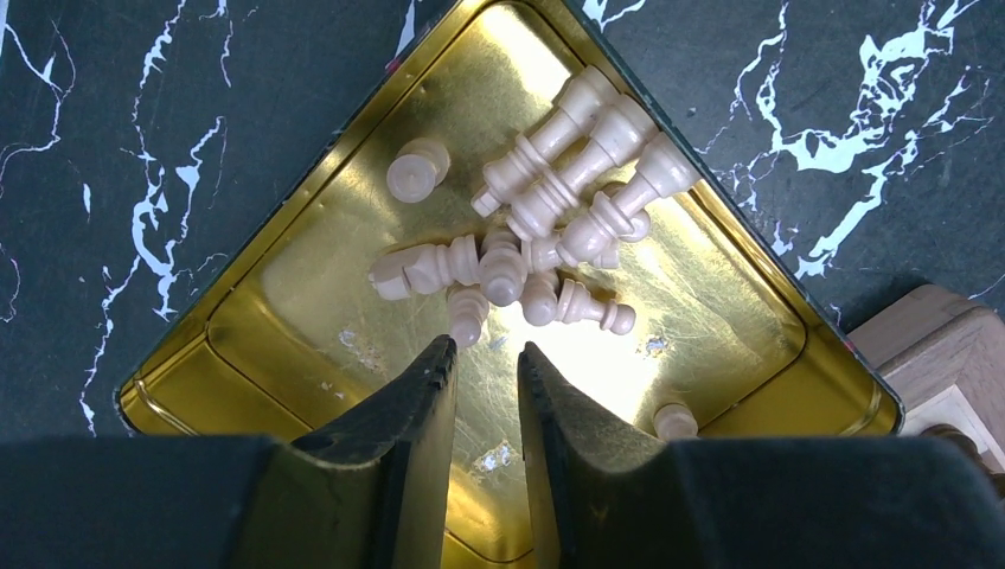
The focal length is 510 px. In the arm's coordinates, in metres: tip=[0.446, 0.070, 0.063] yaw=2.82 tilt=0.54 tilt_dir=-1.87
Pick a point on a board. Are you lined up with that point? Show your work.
Board: pixel (942, 350)
Spot straight below the gripper: (487, 315)
Offset right in the image ≈ 0.152 m
Offset up in the image ≈ -0.008 m
Image right, in the arm's axes = (cos(yaw), sin(yaw)) = (cos(2.82), sin(2.82)) = (-0.949, 0.316)
Image up, in the arm's axes = (-sin(yaw), cos(yaw)) = (-0.316, -0.949)
Move = offset right × image right + offset up × image up = 0.152 × (-0.949, 0.316) + (-0.008) × (-0.316, -0.949) = (-0.142, 0.056) m
Goal = tip + move = (0.446, 0.070) + (-0.142, 0.056) = (0.304, 0.126) m
Length of the move = √((-0.142)² + 0.056²) = 0.153 m
Lined up (within 0.02 m)? 0.153 ≥ 0.02, so no
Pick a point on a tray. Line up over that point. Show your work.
Tray: pixel (296, 296)
Spot straight below the gripper: (487, 315)
Offset right in the image ≈ -0.070 m
Offset up in the image ≈ 0.002 m
Image right, in the arm's axes = (cos(yaw), sin(yaw)) = (cos(2.82), sin(2.82)) = (-0.949, 0.316)
Image up, in the arm's axes = (-sin(yaw), cos(yaw)) = (-0.316, -0.949)
Move = offset right × image right + offset up × image up = -0.070 × (-0.949, 0.316) + 0.002 × (-0.316, -0.949) = (0.066, -0.024) m
Goal = tip + move = (0.446, 0.070) + (0.066, -0.024) = (0.512, 0.046) m
Length of the move = √(0.066² + (-0.024)²) = 0.070 m
Lined up before moving (within 0.02 m)? 0.070 ≥ 0.02, so no
